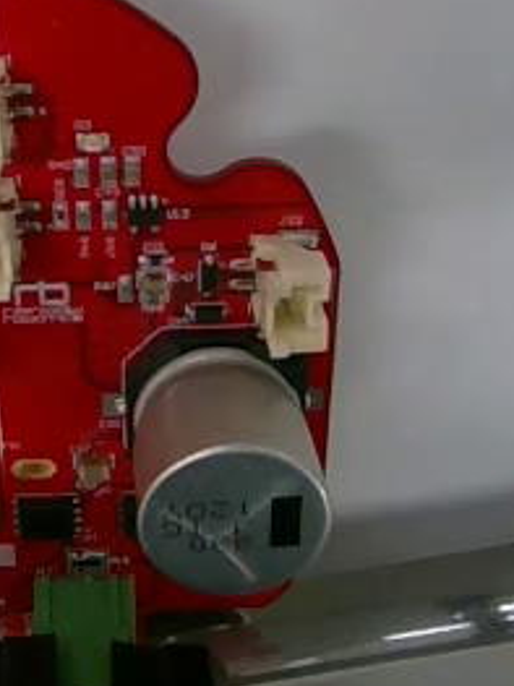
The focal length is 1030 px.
Q: Need depth of the metal tray at pixel <507, 598> from the camera. (in meters)
A: 0.143 m
Q: What is the true 3D distance from the surface at <254, 387> to the surface at <121, 423>, in meters?
A: 0.017 m
Q: Find the depth of the surface at <196, 181>. (in meters)
A: 0.097 m
Q: What's the camera depth reading for the surface at <121, 423>, in meters?
A: 0.109 m
Q: Give me the depth of the surface at <147, 436>. (in meters)
A: 0.100 m
Q: does the camera sit more than 0.16 m from the surface at <53, 14>
A: no
